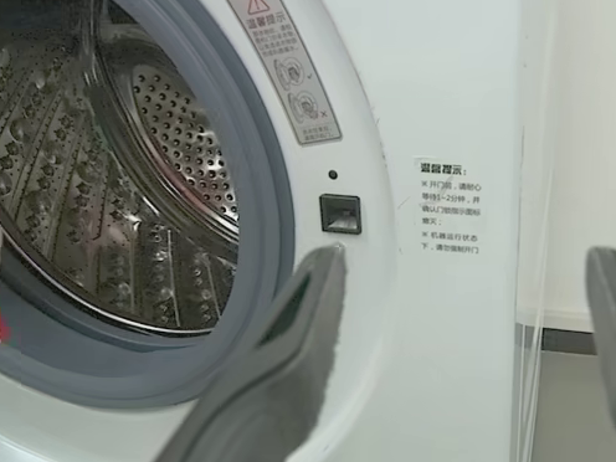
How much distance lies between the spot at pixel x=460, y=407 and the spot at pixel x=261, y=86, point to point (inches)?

Looks like 8 inches.

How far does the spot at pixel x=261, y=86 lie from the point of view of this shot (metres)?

I'd say 0.33 metres.

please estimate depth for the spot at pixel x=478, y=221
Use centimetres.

Roughly 29 centimetres from the viewpoint.

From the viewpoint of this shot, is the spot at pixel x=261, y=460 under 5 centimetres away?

no

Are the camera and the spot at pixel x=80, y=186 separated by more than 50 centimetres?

yes

